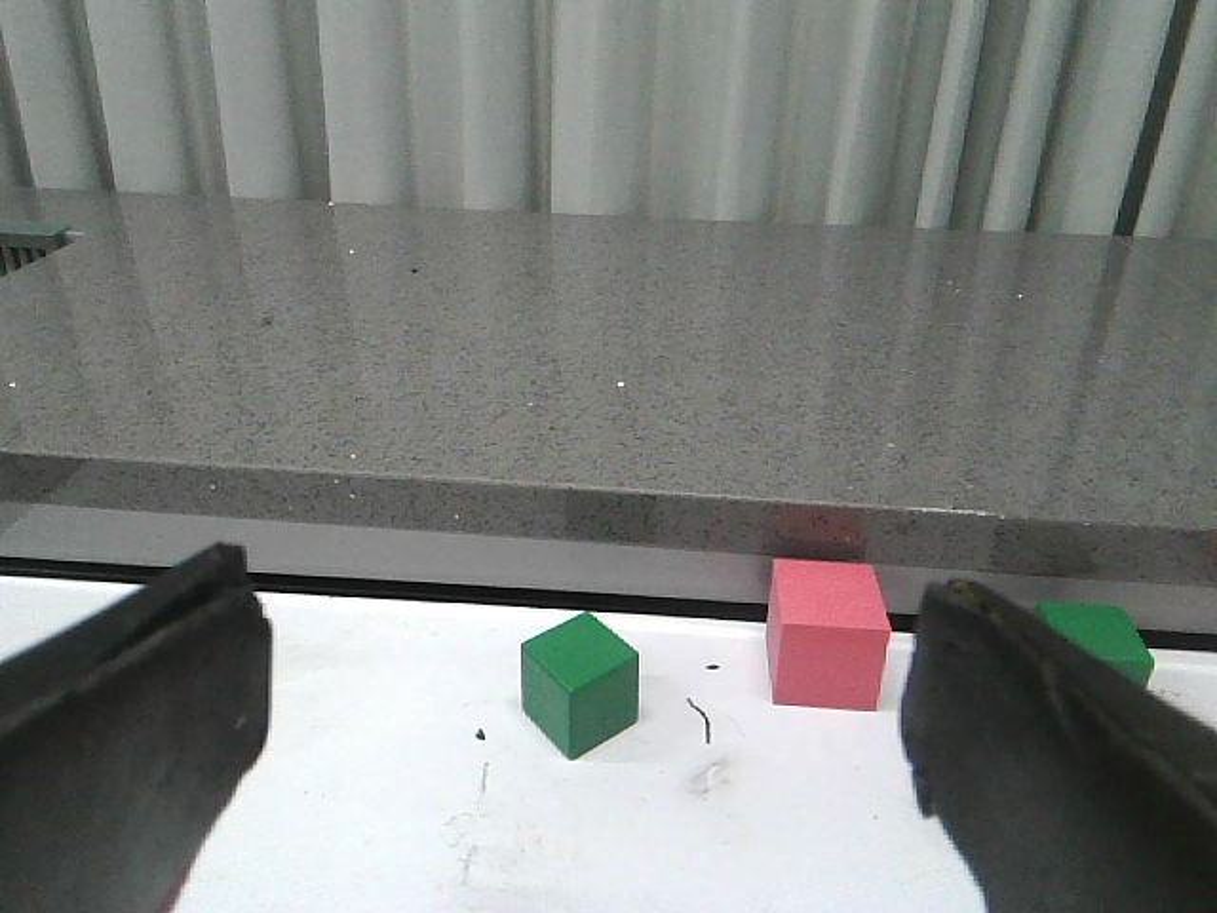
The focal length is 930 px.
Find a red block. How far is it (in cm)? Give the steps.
Pixel: (830, 628)
Endpoints: (822, 707), (833, 562)
Span in pixels = sqrt((833 - 822)^2 + (707 - 562)^2) = 145 px
Actual span ≈ 8.3 cm
Distance = focal length * actual span / span in pixels = 930 * 8.3 / 145 = 53.2 cm
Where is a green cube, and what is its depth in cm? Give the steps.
Pixel: (577, 666)
Endpoints: (526, 714), (634, 650)
Span in pixels = sqrt((634 - 526)^2 + (714 - 650)^2) = 126 px
Actual span ≈ 7.4 cm
Distance = focal length * actual span / span in pixels = 930 * 7.4 / 126 = 54.6 cm
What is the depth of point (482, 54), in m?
1.069
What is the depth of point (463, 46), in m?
1.063
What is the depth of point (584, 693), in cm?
49.4
